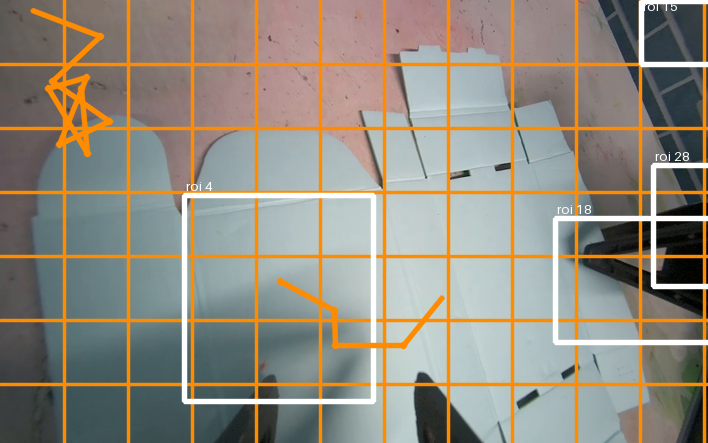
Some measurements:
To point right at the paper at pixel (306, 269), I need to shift 17 mm to the left and 21 mm up.
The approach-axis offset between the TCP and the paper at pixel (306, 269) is 43 mm.
